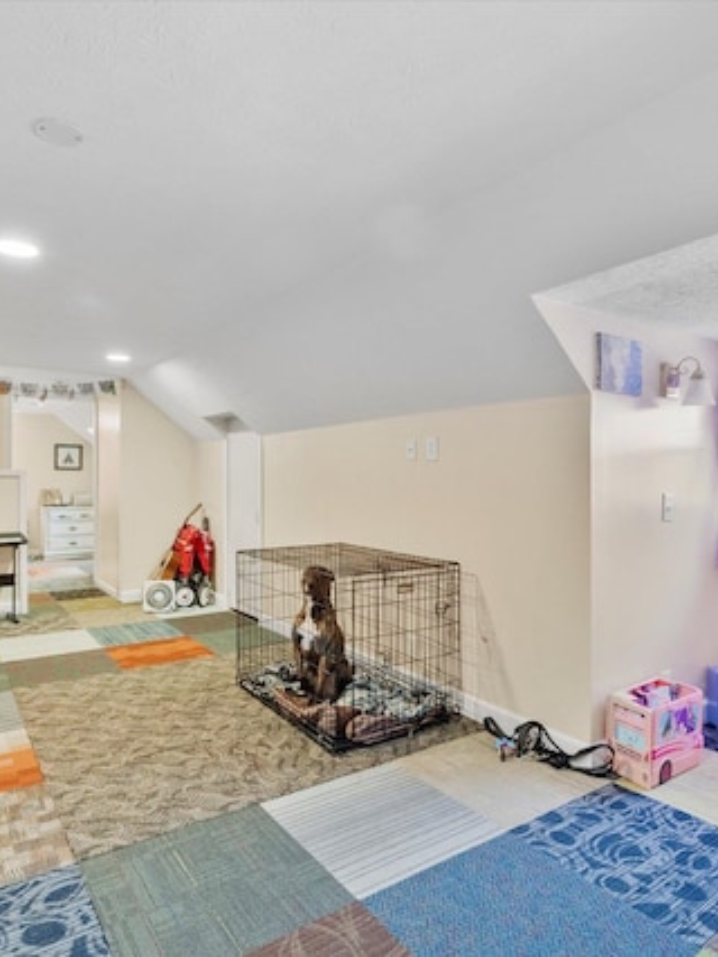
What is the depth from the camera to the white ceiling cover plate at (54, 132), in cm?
187.5
